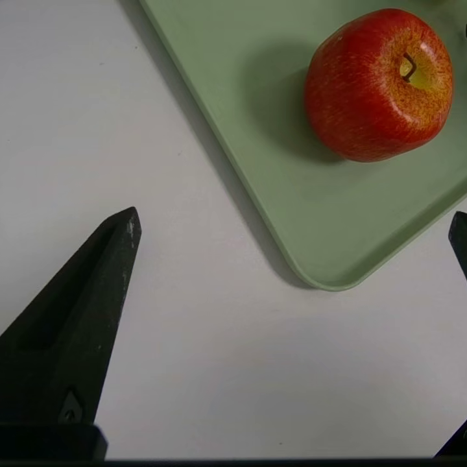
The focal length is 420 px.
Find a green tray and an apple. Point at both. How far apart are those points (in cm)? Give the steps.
Green tray: pixel (344, 209), depth ~ 26.8 cm
Apple: pixel (379, 78), depth ~ 20.1 cm
Gap in the image plane ~ 5.9 cm
Depth gap = 26.8 - 20.1 = 6.7 cm
Straight-line distance = sqrt(gap in the image plane**2 + depth gap**2) = sqrt(5.9**2 + 6.7**2) = 8.9 cm
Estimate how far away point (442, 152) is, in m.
0.30
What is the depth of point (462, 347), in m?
0.30
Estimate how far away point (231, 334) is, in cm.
23.6
